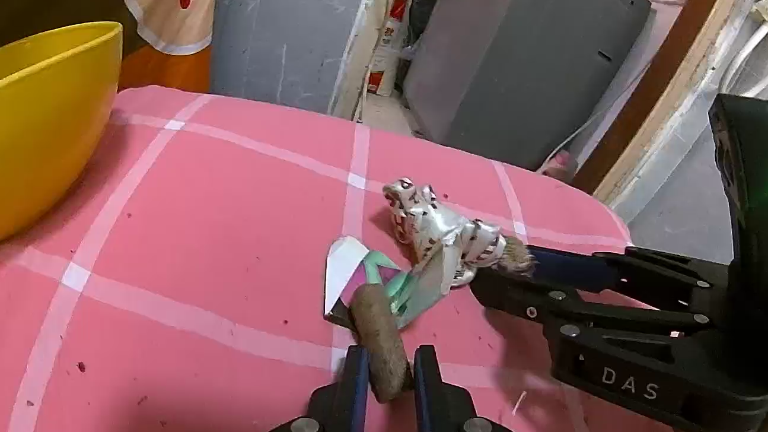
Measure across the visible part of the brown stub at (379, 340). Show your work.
Real size: about 4.3 cm
Edges: (361, 285), (397, 396)
Apparent size = sqrt((397 - 361)^2 + (396 - 285)^2) = 117 px
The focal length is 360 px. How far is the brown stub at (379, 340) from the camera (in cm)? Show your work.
Depth = focal length * real size / apparent size = 360 * 4.3 / 117 = 13.2 cm
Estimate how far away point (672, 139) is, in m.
0.65
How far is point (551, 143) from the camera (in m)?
1.11
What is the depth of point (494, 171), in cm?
25.2
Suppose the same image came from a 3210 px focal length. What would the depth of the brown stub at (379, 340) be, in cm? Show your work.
Depth = focal length * real size / apparent size = 3210 * 4.3 / 117 = 118.0 cm
